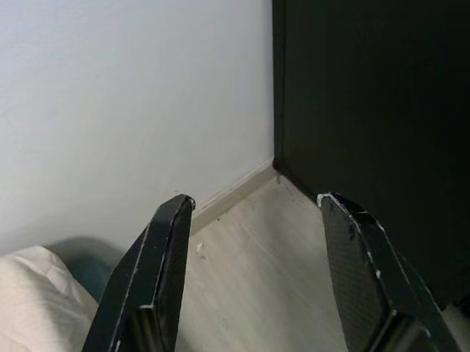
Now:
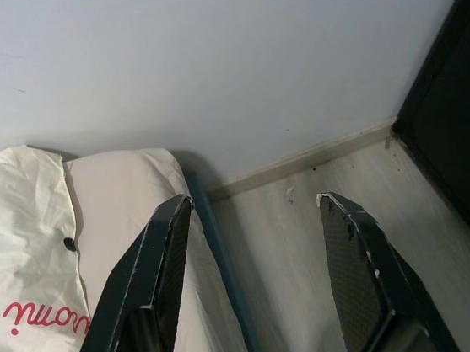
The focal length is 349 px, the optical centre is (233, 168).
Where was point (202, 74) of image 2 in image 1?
[60, 164]
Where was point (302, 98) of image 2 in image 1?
[175, 160]
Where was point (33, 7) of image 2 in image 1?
out of view
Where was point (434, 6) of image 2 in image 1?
[261, 61]
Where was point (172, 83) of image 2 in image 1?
[30, 180]
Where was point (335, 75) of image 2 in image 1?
[198, 134]
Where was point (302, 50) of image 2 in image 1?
[155, 121]
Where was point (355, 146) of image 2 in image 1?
[250, 188]
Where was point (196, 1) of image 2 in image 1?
[24, 104]
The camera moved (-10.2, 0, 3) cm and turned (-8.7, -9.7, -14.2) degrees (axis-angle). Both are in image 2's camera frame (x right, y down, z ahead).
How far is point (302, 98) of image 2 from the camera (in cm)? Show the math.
Same point in image 1: (175, 160)
Lens distortion: small
Corrected for the turn = (175, 160) rotated by (8.7, 9.7, 14.2) degrees = (244, 100)
Parallax in x = 244 − 302 = -58 px
Pixels from centre = 244 − 233 = 11 px
Depth = (focal length × move right − pixels from centre × move ahead) ÷ parallax = (349 × (-10.2) − 11 × 3) ÷ (-58) = (-3559.8 − 33) ÷ (-58) = -3592.8 ÷ (-58) = 61.9 cm
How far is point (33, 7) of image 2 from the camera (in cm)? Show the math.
Same point in image 1: out of view, so can't triangulate
Depth by eye ≈ 34.2 cm
